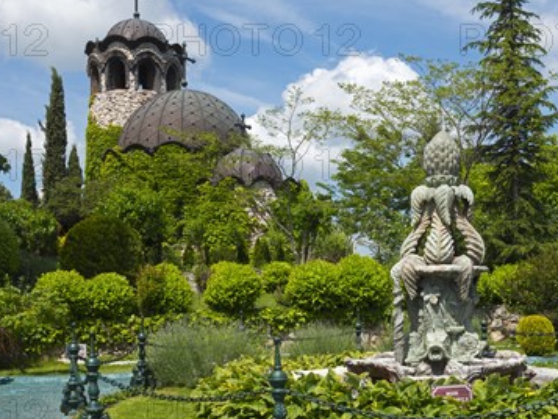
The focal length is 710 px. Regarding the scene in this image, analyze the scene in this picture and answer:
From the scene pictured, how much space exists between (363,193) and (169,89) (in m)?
21.9

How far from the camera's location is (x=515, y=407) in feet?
24.5

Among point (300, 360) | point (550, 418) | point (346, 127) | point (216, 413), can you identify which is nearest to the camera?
point (550, 418)

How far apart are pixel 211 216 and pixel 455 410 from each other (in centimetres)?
2624

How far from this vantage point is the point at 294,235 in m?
29.9

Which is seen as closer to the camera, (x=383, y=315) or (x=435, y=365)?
(x=435, y=365)

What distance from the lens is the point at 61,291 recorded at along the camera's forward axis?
55.0 ft

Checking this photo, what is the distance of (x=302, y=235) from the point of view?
2972 cm

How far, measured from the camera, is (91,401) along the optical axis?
797 centimetres

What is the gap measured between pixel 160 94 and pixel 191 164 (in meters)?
7.78

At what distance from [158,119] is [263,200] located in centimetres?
940

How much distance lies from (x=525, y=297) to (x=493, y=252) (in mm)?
5885

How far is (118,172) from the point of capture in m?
38.5

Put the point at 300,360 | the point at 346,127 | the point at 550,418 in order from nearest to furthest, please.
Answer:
the point at 550,418, the point at 300,360, the point at 346,127

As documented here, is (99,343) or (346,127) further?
(346,127)

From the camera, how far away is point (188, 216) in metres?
34.9

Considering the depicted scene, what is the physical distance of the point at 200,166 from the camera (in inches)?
1400

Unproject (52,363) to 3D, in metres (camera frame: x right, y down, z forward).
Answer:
(-5.15, 3.50, 16.26)

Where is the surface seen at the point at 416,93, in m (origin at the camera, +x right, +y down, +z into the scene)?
(5.16, -4.37, 26.36)

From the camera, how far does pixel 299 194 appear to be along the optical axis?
30.4 metres

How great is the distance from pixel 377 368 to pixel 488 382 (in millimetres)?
1960

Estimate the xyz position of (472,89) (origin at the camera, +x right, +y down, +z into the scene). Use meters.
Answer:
(7.03, -4.34, 25.43)

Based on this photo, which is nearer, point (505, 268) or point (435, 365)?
point (435, 365)
